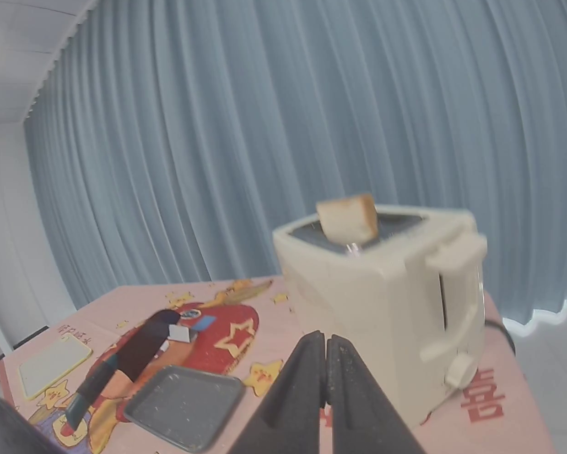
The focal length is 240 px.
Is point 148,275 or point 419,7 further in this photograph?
point 148,275

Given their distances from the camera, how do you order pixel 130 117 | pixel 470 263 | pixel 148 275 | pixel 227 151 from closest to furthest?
pixel 470 263 → pixel 227 151 → pixel 130 117 → pixel 148 275

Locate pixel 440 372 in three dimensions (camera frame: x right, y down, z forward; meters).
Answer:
(0.118, 0.118, 0.145)

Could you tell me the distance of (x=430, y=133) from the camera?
75.1 centimetres

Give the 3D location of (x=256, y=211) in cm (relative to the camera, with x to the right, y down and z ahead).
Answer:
(-13.0, -7.3, 113.0)

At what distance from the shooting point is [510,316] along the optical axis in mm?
814

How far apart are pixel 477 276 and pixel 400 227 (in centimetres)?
8.1

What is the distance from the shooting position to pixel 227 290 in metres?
0.586

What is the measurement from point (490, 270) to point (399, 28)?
1110 mm

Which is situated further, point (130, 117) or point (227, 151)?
point (130, 117)

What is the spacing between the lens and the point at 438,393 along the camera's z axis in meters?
0.150

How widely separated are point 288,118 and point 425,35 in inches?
25.60

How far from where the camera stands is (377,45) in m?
0.721

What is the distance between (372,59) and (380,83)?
0.343 ft

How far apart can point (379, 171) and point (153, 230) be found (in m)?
1.361

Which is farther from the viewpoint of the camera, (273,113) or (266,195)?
(266,195)

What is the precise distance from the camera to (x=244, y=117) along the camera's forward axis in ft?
3.304

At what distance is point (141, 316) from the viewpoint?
1.872ft

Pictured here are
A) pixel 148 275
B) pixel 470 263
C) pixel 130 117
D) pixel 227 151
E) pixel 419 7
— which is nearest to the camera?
pixel 470 263

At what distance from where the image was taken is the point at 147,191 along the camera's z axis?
1.374 meters

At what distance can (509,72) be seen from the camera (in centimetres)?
54.2

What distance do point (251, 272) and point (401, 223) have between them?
112.1 centimetres

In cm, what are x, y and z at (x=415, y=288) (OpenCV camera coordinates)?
(8.3, 4.0, 13.4)
